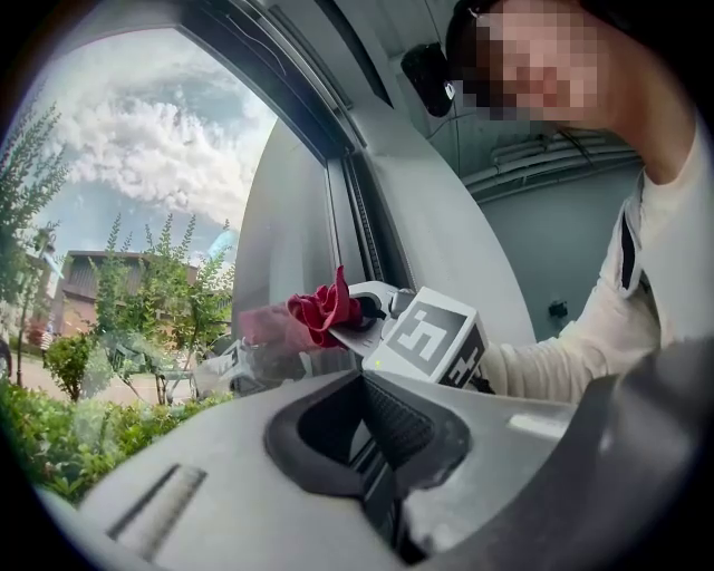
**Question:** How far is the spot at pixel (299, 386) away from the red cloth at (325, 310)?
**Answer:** 12.6 cm

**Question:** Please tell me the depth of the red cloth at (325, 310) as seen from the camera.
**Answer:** 20.4 cm

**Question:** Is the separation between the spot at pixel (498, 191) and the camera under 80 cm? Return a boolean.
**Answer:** False

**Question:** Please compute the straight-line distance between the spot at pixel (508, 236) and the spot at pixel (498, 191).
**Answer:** 54.8 cm

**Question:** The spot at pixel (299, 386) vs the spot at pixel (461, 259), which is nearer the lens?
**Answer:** The spot at pixel (299, 386)

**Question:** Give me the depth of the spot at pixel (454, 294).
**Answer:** 34.3 cm

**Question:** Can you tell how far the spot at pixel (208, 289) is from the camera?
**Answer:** 151.9 cm

